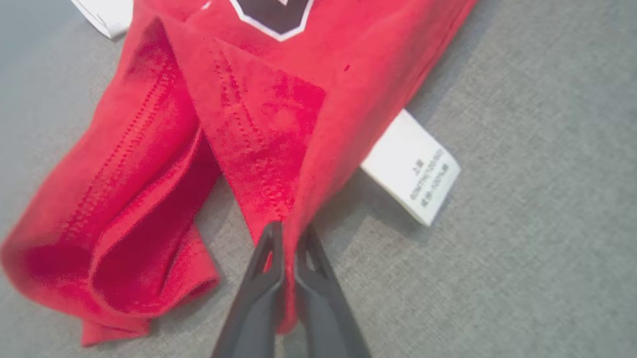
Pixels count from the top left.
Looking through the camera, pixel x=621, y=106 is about 5.5 in away.
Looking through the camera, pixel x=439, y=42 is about 5.5 in away.
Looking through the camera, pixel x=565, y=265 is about 4.6 in away.
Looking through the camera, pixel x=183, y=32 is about 4.4 in away.
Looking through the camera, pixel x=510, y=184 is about 5.1 in away.
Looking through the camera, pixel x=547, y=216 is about 4.9 in away.
